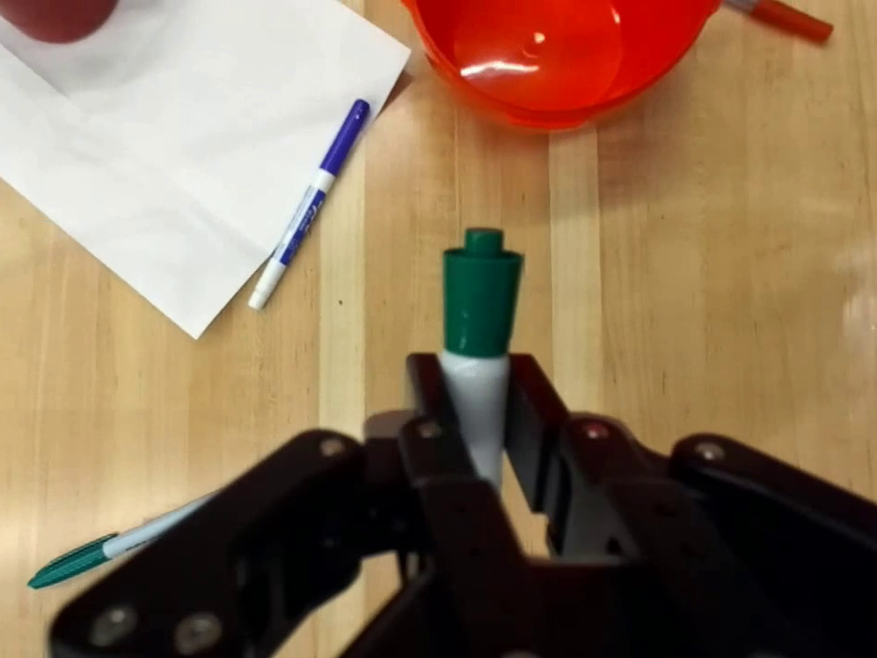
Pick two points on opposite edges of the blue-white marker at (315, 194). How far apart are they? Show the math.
Actual span ≈ 13.7 cm
Edges: (254, 308), (366, 101)
Span in pixels = √((366 − 254)² + (308 − 101)²) = 235 px
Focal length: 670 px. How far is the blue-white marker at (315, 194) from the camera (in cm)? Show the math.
Depth = focal length × actual span ÷ span in pixels = 670 × 13.7 ÷ 235 = 39.1 cm
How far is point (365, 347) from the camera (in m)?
0.392
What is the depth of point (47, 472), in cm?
40.8
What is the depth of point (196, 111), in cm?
41.3
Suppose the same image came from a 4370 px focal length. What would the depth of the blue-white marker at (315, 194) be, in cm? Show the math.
Depth = focal length × actual span ÷ span in pixels = 4370 × 13.7 ÷ 235 = 254.8 cm
